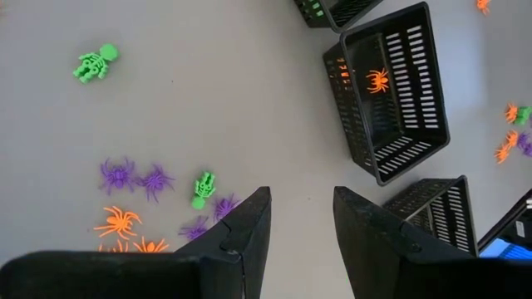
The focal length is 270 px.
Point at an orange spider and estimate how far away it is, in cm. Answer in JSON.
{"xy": [119, 221], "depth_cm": 23.1}
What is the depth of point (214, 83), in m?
0.245
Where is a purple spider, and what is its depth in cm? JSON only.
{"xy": [117, 174], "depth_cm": 22.5}
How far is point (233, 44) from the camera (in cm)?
24.6
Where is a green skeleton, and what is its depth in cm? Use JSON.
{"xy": [93, 66], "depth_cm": 20.1}
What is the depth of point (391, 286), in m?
0.060
